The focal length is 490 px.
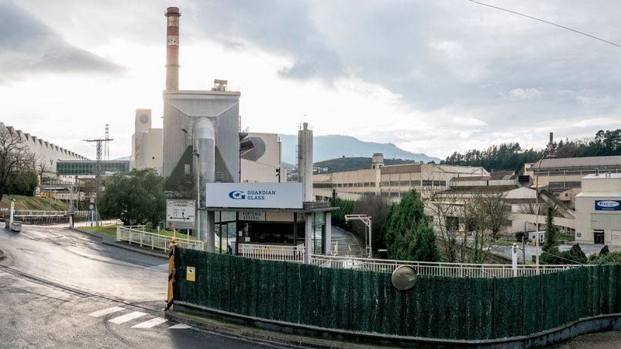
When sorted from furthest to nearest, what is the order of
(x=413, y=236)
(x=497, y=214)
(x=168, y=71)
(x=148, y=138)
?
(x=148, y=138)
(x=168, y=71)
(x=497, y=214)
(x=413, y=236)

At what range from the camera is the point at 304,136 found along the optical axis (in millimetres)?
78442

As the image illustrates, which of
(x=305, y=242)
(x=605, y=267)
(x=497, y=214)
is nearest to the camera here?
(x=605, y=267)

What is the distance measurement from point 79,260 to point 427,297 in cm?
1866

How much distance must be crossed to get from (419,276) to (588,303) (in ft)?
20.9

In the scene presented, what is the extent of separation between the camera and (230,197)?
737 inches

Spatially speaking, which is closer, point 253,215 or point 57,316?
point 57,316

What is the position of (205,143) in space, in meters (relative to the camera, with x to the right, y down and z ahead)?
(-11.46, -3.37, 54.05)

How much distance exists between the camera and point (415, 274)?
12.2 metres

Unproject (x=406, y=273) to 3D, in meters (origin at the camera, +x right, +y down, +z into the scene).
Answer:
(2.39, 2.45, 11.98)

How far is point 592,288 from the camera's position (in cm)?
1458

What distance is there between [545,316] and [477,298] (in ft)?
7.95

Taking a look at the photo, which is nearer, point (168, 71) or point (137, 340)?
point (137, 340)

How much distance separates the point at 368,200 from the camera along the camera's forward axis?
6908 cm

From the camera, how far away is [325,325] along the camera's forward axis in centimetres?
1278

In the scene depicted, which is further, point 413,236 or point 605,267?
point 413,236

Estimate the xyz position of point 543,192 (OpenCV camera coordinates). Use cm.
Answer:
(3778, 298, 7628)

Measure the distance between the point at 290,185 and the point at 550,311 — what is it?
9524 mm

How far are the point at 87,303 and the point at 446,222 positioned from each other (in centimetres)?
3238

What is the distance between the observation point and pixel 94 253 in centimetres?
2729

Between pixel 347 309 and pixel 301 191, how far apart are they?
6191mm

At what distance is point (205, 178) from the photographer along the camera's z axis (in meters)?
53.7

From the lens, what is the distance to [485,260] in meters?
40.4
